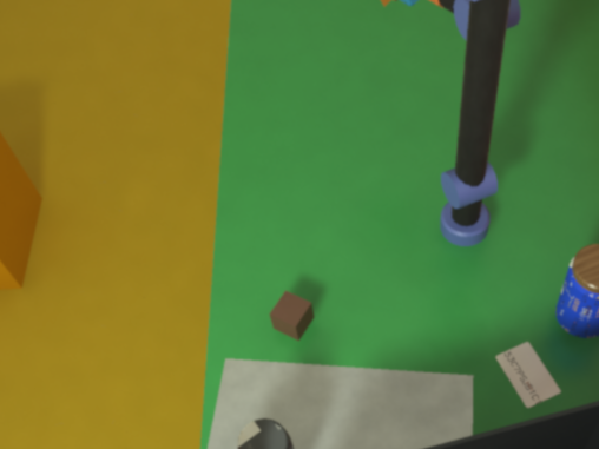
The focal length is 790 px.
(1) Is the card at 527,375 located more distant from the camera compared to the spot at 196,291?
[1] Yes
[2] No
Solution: [2] No
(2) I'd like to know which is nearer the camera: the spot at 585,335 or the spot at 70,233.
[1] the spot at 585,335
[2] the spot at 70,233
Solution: [1] the spot at 585,335
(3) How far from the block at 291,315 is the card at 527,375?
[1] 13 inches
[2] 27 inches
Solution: [1] 13 inches
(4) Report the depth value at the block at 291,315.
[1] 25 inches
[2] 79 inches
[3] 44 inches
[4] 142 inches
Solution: [3] 44 inches
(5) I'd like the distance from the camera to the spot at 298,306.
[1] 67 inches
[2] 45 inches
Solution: [2] 45 inches
